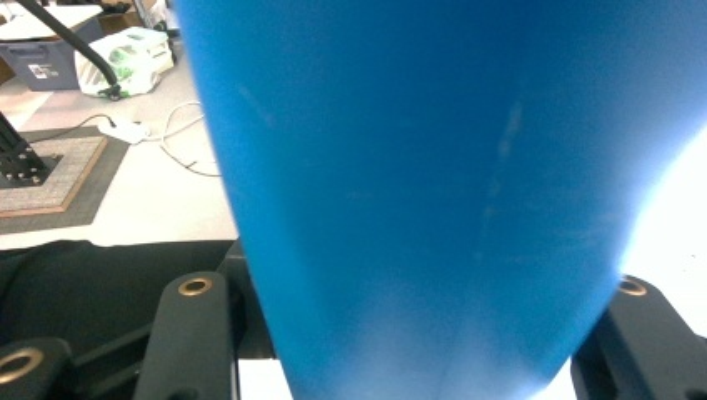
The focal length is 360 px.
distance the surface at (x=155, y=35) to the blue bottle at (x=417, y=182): 11.7ft
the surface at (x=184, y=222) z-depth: 4.8ft
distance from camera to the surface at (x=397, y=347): 0.2ft
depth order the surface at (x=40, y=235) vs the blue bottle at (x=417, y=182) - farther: The surface at (x=40, y=235)
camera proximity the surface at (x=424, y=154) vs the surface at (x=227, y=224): The surface at (x=424, y=154)
